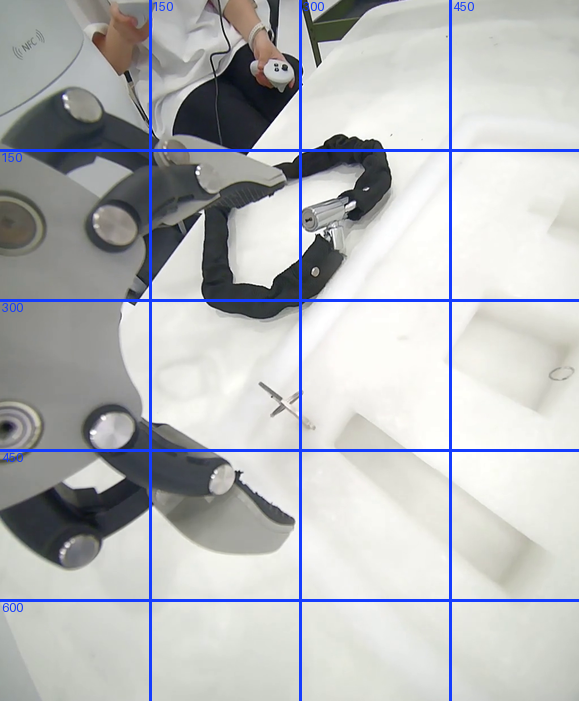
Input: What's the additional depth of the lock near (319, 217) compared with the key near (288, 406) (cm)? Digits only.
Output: 5.0
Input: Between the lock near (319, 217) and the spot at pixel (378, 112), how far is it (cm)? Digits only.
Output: 21.4
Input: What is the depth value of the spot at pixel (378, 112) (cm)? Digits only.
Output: 29.4
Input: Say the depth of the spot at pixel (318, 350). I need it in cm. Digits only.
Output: 16.5
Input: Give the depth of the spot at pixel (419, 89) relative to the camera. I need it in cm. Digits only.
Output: 28.3
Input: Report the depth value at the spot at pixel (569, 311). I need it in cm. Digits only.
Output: 12.7
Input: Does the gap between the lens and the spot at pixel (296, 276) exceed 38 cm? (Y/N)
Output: N
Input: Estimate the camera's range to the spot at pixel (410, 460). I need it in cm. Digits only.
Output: 13.2
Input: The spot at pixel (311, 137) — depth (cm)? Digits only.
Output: 32.3
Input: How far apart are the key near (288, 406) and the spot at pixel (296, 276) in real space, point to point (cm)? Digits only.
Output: 11.0
